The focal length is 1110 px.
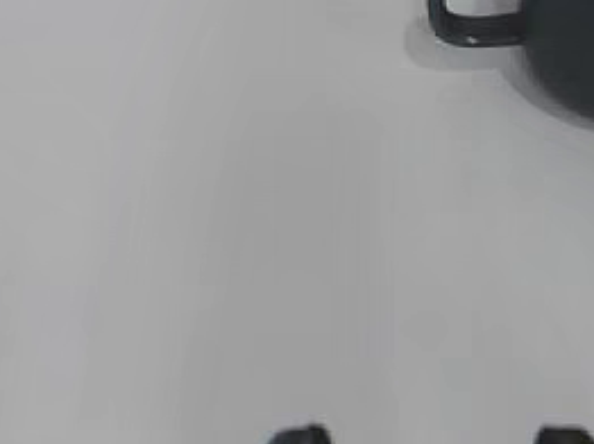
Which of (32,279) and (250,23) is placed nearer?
(32,279)

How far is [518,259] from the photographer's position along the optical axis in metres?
0.353

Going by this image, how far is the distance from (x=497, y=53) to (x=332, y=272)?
119 mm

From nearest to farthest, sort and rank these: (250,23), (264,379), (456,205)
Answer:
(264,379)
(456,205)
(250,23)

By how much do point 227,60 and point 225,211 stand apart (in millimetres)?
81

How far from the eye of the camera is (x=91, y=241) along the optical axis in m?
0.387

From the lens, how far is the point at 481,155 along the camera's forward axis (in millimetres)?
386

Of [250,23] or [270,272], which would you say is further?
[250,23]

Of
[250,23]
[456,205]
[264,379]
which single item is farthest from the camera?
[250,23]

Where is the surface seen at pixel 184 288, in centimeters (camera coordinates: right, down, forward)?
(-3.6, 2.2, 36.6)

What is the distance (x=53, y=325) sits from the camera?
36.5 cm

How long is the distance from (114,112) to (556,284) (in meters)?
0.182

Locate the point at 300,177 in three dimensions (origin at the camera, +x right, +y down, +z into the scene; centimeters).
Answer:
(0.1, -1.6, 39.2)

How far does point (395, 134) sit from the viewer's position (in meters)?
0.399

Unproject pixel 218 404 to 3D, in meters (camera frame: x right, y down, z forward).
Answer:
(-0.023, 0.054, 0.335)

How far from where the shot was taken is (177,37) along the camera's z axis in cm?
45.4

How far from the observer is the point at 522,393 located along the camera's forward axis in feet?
1.053

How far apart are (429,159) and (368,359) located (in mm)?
85

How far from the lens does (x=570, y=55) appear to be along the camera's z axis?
0.373 m

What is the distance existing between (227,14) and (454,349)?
0.625 feet

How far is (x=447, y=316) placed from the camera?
13.51 inches

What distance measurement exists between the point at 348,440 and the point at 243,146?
129 millimetres

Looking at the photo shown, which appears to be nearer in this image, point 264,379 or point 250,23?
point 264,379
